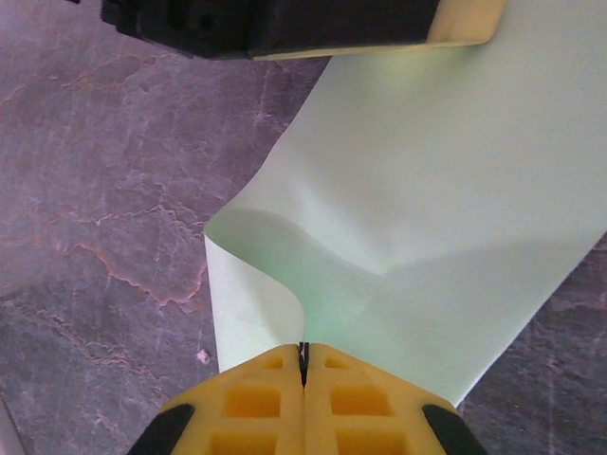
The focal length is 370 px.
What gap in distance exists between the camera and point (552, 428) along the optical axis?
0.082 metres

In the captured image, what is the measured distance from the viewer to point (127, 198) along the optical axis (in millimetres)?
181

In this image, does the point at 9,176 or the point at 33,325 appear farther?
the point at 9,176

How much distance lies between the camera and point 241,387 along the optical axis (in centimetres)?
7.1

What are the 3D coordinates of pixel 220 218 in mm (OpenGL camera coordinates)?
(-34, 2, -144)

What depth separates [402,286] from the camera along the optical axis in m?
0.101

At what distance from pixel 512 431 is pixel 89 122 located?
240 mm

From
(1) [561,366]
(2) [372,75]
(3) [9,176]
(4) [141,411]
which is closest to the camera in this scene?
(1) [561,366]

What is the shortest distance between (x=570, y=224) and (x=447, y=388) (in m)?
0.050

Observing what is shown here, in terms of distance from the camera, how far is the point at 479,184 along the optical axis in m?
0.096

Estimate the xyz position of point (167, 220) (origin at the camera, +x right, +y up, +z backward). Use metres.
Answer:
(-0.061, 0.002, -0.162)

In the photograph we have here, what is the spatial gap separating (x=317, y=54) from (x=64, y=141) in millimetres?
212

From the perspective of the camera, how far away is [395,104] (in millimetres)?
112

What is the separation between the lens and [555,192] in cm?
8.8

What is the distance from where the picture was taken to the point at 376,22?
0.232ft

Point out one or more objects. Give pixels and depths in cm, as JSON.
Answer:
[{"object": "sheet", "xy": [455, 191], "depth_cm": 9.8}]

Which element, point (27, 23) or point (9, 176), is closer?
point (9, 176)
